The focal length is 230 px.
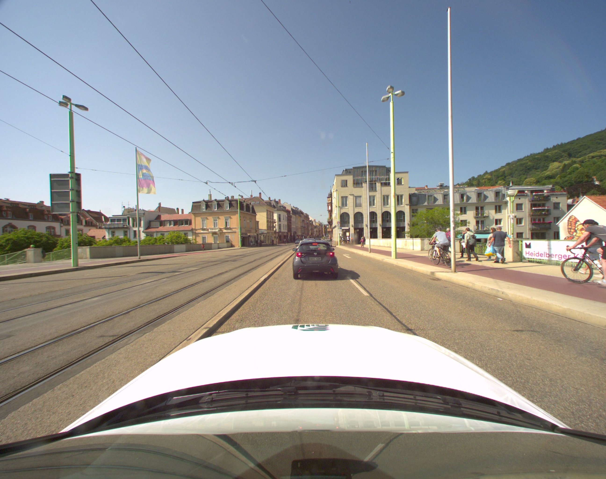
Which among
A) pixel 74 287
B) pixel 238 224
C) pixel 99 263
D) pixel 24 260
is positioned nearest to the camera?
pixel 74 287

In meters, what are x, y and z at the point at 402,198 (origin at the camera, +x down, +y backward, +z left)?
(-8.09, -47.16, -19.75)

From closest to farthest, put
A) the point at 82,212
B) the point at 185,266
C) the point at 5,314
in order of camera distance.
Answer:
the point at 5,314 → the point at 185,266 → the point at 82,212

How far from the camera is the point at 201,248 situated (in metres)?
38.2

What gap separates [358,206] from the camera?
155ft

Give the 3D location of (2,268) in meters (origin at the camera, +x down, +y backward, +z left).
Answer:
(1.92, -14.73, 19.78)

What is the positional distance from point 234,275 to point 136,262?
15.1m

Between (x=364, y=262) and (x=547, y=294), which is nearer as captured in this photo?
(x=547, y=294)

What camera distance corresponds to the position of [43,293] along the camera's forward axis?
22.1 feet

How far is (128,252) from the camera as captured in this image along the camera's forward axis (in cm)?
2430

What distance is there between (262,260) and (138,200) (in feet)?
44.6

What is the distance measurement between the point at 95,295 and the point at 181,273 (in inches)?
159

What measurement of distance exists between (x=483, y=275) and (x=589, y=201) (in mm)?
44499

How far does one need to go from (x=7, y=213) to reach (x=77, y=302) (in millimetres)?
85587

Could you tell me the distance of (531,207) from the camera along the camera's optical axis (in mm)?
43431

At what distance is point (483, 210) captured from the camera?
49.2 metres

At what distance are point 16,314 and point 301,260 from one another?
7022 mm

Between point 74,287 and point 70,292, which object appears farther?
point 74,287

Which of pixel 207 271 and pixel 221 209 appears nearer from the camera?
pixel 207 271

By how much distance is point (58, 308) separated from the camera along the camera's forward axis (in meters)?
5.25

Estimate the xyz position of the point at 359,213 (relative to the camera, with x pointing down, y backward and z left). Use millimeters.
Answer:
(-5133, -47553, -10969)

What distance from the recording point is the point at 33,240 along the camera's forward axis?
43.2 meters

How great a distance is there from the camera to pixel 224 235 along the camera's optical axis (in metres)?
50.6
